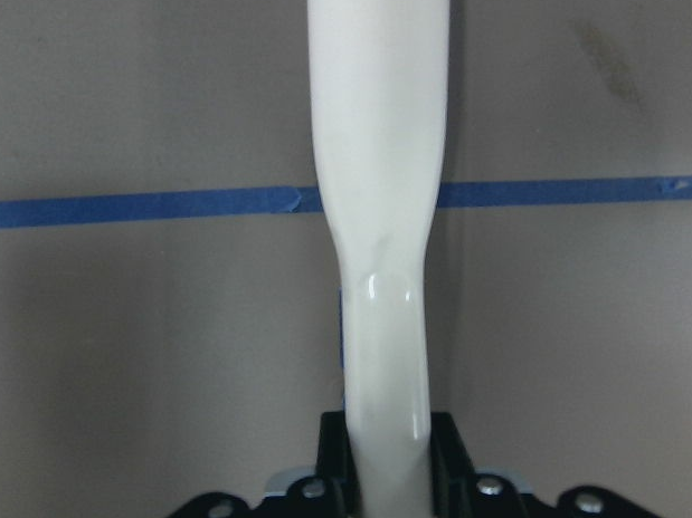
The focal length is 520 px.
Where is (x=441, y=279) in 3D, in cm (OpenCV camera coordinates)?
(3.9, 0.8, 21.2)

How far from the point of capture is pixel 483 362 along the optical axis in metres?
0.221

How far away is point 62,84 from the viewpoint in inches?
7.13

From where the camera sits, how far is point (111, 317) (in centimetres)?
19.9

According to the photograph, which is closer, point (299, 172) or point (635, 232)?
point (299, 172)

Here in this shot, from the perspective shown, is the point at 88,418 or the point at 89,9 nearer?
the point at 89,9

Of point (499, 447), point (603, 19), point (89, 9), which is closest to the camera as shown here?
point (89, 9)

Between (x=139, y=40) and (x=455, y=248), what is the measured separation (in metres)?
0.140

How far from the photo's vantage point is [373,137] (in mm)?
137

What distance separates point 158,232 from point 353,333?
0.314 ft

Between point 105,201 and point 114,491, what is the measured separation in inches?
4.74

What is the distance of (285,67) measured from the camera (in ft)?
0.617

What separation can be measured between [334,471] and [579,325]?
0.475 ft

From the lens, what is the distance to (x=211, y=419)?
0.212 meters

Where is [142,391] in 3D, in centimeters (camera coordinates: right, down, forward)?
(-8.1, 5.3, 20.7)

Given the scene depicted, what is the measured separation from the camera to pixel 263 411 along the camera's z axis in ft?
0.703

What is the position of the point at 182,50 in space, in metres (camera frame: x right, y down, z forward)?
(-0.058, -0.074, 0.183)

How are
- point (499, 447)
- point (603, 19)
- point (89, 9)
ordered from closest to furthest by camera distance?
point (89, 9)
point (603, 19)
point (499, 447)

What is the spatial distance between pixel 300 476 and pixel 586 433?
169 mm

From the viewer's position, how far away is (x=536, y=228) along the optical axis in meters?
0.212

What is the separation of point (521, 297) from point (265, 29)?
0.476ft

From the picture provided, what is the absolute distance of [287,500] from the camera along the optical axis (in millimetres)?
110
